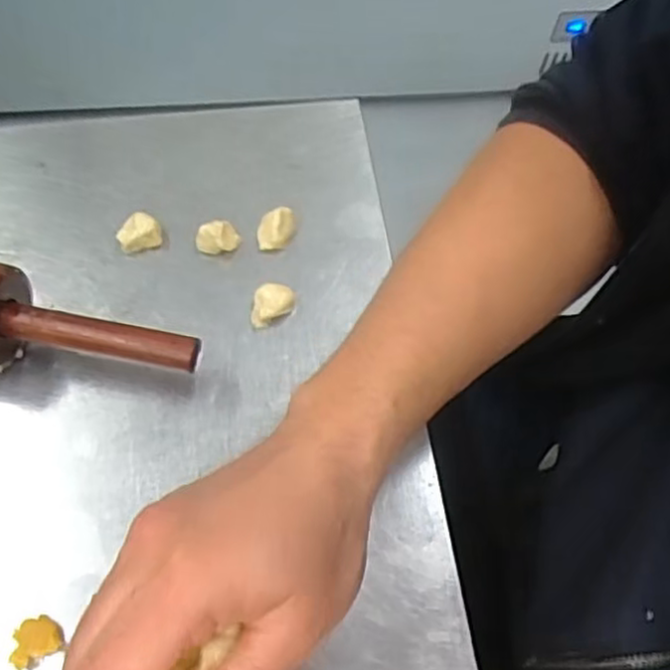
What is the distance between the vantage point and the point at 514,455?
512 millimetres

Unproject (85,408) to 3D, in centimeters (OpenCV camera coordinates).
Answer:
(-14.6, 4.3, 41.2)

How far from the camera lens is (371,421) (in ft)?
0.968

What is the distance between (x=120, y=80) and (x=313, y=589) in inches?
71.27

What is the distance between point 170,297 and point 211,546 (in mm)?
235

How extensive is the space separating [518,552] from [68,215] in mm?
379

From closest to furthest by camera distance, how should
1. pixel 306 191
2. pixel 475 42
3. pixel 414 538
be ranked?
1. pixel 414 538
2. pixel 306 191
3. pixel 475 42

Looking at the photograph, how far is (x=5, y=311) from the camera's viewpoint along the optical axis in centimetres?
39.5

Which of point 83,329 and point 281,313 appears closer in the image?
point 83,329

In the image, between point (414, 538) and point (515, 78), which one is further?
point (515, 78)

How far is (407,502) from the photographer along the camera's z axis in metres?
0.394

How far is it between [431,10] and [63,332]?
199.8 cm

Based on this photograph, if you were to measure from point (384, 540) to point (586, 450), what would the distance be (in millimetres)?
128

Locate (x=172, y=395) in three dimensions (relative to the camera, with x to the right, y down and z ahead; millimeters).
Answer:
(-97, 36, 421)

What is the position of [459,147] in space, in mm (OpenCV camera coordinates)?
(323, -486, 1820)

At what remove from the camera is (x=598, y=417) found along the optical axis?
0.404 m

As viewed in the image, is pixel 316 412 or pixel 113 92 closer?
pixel 316 412

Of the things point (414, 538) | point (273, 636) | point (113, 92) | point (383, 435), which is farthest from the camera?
point (113, 92)

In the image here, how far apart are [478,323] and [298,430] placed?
0.103 m

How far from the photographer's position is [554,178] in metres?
0.341

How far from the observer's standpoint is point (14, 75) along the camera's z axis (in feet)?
5.321

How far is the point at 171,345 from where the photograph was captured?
0.393 meters

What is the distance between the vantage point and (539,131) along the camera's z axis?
35.5cm
